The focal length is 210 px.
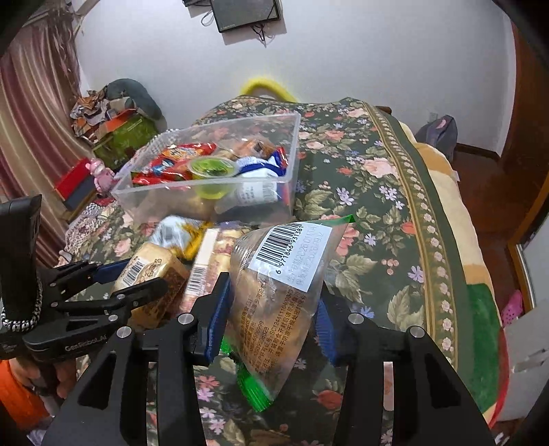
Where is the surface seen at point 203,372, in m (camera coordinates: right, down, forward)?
(-0.054, 0.121, 0.142)

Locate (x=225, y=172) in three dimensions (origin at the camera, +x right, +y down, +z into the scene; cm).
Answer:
(-4.6, -5.9, 22.1)

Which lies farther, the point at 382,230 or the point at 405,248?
the point at 382,230

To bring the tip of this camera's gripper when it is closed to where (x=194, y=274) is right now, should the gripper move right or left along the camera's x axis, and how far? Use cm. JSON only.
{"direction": "left", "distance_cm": 7.0}

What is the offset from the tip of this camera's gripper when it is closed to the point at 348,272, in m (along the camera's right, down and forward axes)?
(0.074, 0.006, 0.057)

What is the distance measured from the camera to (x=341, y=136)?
0.38m

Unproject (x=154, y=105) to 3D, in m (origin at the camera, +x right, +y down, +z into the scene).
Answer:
(-0.919, -0.989, 1.326)

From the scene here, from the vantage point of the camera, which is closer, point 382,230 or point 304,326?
point 304,326

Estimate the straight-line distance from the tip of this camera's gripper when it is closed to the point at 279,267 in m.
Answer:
0.04

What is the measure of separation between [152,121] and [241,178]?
1812 mm

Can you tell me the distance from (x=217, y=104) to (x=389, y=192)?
1.52 meters

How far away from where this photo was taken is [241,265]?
0.348ft

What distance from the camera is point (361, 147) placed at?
1.112 ft

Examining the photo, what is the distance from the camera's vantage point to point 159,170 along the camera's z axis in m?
0.24

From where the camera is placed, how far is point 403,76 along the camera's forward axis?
916mm

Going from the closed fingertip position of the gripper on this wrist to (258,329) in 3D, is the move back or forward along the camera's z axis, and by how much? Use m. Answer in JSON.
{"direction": "back", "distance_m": 0.035}

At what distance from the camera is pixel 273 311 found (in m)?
0.09

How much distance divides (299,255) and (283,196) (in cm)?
11.6

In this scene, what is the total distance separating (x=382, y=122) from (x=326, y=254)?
436 mm

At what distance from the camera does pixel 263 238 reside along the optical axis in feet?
0.36

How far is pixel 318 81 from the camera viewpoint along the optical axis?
1.12m

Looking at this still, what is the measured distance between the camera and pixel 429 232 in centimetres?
18.9

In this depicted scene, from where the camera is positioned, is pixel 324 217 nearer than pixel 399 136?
Yes

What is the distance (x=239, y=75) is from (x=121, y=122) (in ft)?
3.13

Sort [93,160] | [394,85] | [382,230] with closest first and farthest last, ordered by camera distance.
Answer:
[382,230] → [93,160] → [394,85]

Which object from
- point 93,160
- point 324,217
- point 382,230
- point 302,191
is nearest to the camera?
point 382,230

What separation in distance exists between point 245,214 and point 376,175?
0.19 meters
